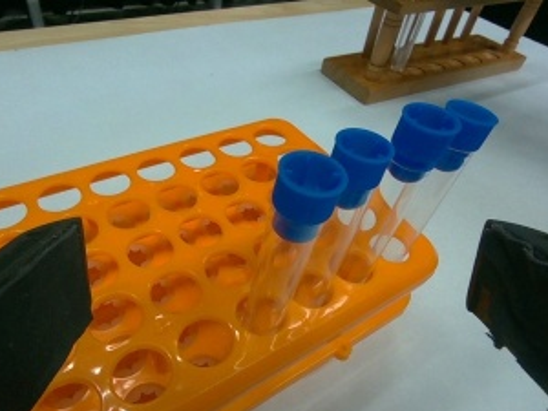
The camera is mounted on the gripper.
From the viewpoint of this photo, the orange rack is 0.13 m away.
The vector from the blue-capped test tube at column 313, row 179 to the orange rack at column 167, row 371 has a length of 0.08 m.
